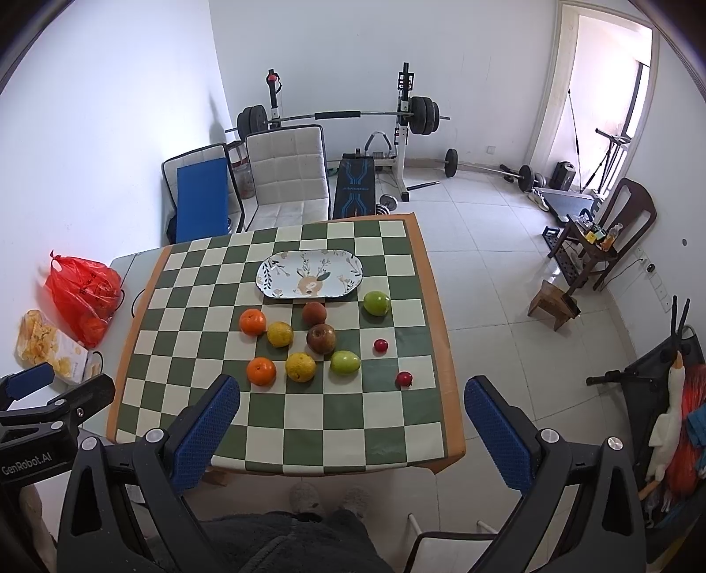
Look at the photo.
is the green-and-cream checkered table @ x=309, y=423 further away than 40 in from cam
(Y/N)
N

Judging from the image, how far is the point at x=238, y=182 from the green-and-cream checkered table @ x=309, y=423?
87.9 in

Depth estimate for the point at x=245, y=503, please.
34.7 in

How far does the camera sit from the empty oval floral plate @ x=310, y=273?
27.2 in

